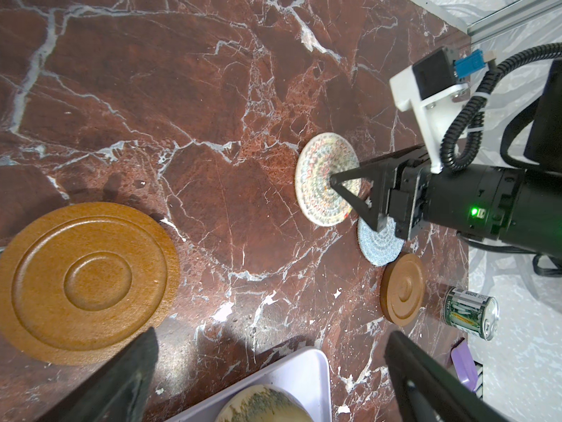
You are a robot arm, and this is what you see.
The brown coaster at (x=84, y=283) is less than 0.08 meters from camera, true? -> No
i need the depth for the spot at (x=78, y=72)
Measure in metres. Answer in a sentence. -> Measured from the camera, the spot at (x=78, y=72) is 0.161 meters away.
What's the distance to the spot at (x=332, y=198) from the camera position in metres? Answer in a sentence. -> Relative to the camera, the spot at (x=332, y=198) sits at a depth of 0.295 meters.
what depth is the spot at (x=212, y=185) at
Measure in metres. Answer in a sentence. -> The spot at (x=212, y=185) sits 0.217 meters from the camera.
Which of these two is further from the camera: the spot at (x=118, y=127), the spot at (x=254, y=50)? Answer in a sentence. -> When the spot at (x=118, y=127) and the spot at (x=254, y=50) are compared by camera distance, the farther is the spot at (x=254, y=50).
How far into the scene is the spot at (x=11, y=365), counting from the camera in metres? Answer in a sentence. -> In this image, the depth of the spot at (x=11, y=365) is roughly 0.148 meters.
